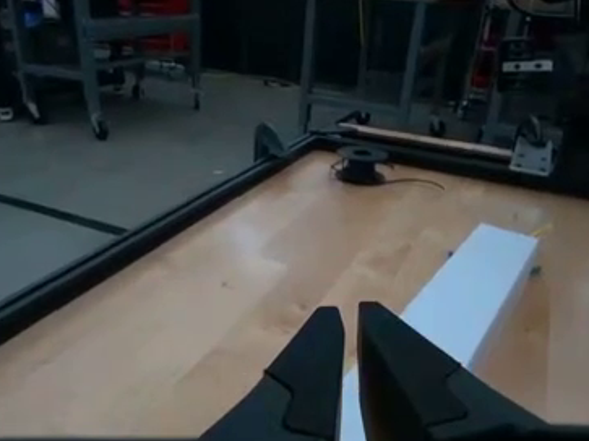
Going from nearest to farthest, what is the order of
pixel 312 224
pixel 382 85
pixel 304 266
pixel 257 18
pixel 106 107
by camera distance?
1. pixel 304 266
2. pixel 312 224
3. pixel 382 85
4. pixel 106 107
5. pixel 257 18

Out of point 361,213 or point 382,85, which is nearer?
point 361,213

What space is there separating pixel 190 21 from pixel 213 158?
1303 mm

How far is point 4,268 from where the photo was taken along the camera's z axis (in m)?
1.542

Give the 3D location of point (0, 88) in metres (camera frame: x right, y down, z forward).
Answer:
(-1.704, -0.766, 3.060)

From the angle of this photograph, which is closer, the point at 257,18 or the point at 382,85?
the point at 382,85

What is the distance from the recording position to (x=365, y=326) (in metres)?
0.093

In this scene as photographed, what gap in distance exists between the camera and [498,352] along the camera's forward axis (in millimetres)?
345

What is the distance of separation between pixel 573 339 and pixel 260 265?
24.1 centimetres

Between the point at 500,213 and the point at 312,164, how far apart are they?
9.48 inches

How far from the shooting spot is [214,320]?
1.164 feet

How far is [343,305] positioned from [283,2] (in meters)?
3.698

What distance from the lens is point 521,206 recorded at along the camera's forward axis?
0.607 m

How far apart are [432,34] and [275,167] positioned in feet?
8.382

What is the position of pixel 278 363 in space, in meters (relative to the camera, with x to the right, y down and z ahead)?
(-0.002, 0.021, 0.076)

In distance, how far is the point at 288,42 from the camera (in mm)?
3817

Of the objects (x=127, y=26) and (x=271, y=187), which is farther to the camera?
(x=127, y=26)

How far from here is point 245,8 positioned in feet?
12.611

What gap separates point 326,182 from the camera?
2.091ft

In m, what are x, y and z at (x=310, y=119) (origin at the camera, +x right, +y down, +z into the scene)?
(0.087, -0.543, 2.853)

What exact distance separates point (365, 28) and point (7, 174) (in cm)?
199.1

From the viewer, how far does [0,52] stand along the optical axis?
3.032 m

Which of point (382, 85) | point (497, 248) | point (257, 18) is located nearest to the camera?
point (497, 248)
